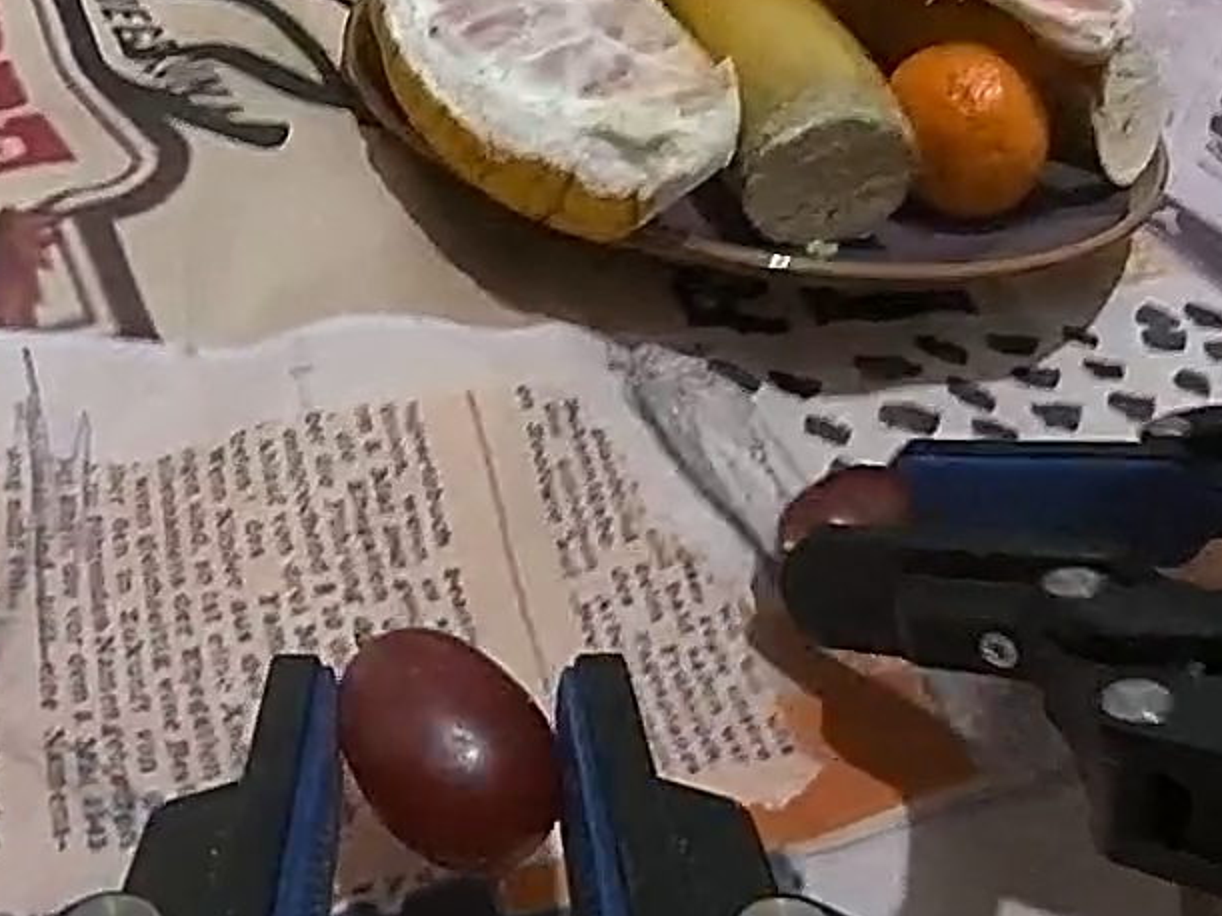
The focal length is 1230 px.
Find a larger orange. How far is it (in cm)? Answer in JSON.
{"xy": [981, 127], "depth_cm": 22.5}
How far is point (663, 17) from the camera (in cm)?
21.2
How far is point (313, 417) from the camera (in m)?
0.193
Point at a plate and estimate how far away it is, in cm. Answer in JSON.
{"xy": [1059, 209], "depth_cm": 24.2}
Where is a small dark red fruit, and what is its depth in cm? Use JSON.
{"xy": [449, 741], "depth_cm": 11.5}
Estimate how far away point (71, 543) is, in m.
0.171
